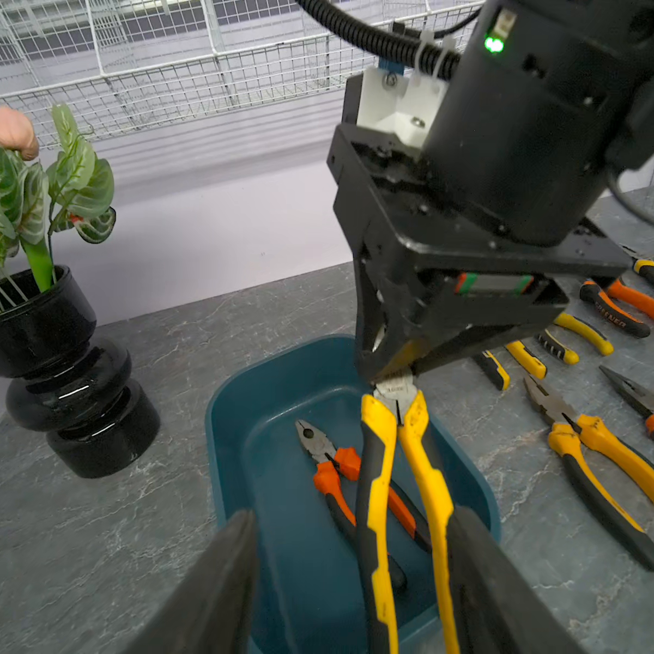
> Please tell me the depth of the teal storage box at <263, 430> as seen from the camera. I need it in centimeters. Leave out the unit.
37.9
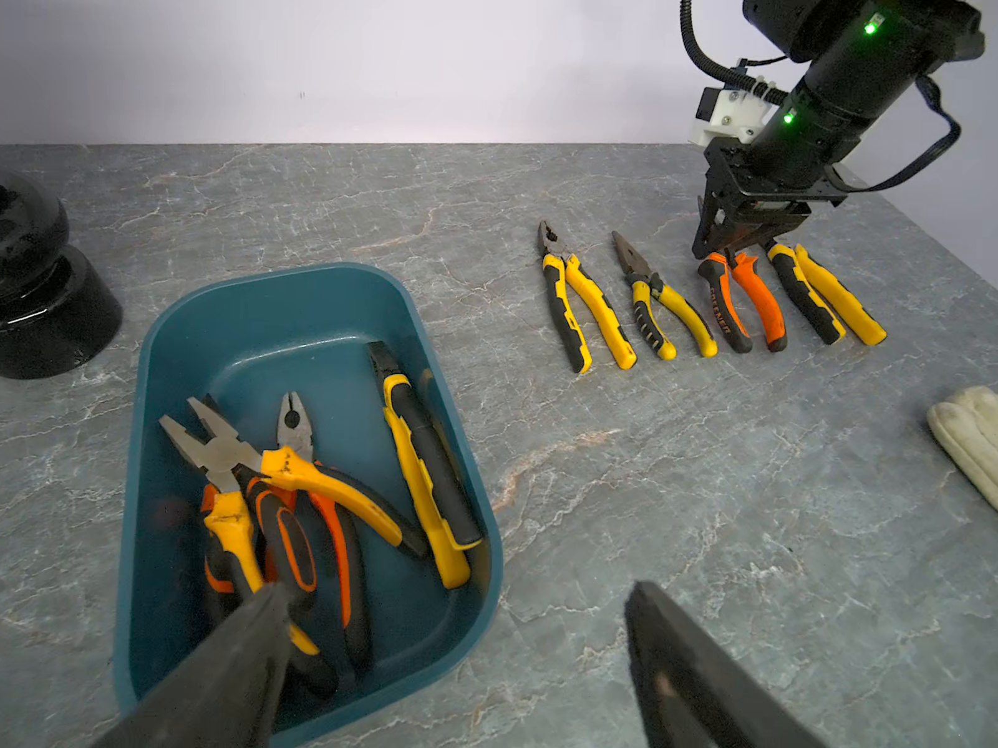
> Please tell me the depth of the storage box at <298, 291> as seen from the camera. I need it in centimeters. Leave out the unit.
30.4
